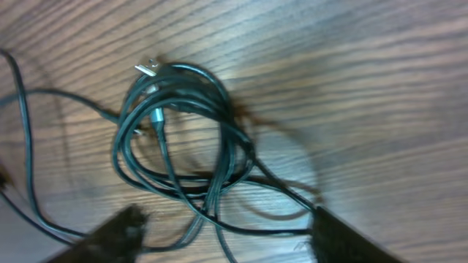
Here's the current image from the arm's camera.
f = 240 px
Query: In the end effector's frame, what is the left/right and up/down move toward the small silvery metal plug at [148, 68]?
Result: Left 6.3 cm and up 4.0 cm.
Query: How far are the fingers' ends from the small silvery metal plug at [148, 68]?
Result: Roughly 13.2 cm.
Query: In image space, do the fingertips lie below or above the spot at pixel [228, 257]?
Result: Above.
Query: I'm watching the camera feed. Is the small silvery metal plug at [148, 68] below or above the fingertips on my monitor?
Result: Above.
